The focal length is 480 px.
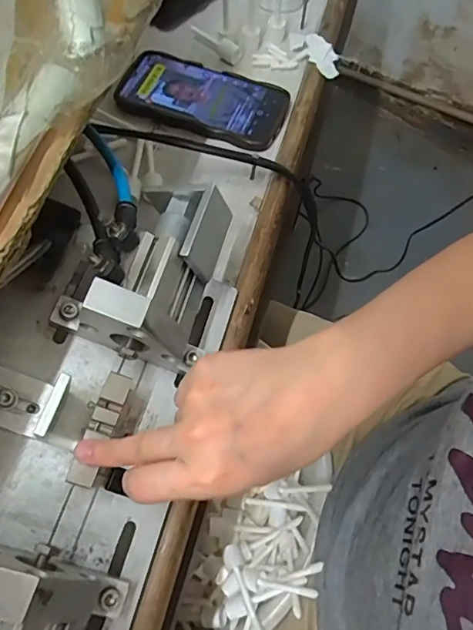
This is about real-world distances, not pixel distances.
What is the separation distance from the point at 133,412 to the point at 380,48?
4.661 feet

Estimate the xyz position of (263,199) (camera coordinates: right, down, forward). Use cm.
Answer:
(2.5, -10.7, 44.6)

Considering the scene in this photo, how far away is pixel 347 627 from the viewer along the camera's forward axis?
1.134 feet

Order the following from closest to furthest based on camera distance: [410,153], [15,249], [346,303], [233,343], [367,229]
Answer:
[15,249] < [233,343] < [346,303] < [367,229] < [410,153]

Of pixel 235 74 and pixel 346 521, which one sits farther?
pixel 235 74

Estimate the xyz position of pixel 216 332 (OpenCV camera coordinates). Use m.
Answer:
(-0.015, 0.013, 0.376)

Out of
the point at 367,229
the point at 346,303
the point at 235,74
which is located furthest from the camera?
the point at 367,229

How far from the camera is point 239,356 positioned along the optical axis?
25.5cm

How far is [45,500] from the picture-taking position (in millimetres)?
303

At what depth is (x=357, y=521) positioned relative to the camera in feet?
1.24

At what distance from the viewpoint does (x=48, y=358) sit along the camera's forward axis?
0.33 m

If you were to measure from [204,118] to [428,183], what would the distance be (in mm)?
1189

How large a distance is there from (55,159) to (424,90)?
1.43 m

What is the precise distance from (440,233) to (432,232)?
16 mm

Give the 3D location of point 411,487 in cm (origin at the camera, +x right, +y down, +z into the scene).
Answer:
(10.8, 10.6, 29.7)

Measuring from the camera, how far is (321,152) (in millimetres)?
1451

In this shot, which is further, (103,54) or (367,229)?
(367,229)

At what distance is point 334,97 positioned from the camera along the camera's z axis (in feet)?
5.05

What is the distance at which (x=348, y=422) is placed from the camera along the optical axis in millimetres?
244

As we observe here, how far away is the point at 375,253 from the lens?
1.33m

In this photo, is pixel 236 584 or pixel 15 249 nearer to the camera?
pixel 15 249

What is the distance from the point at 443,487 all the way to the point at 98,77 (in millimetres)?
302

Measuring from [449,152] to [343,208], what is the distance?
1.362ft
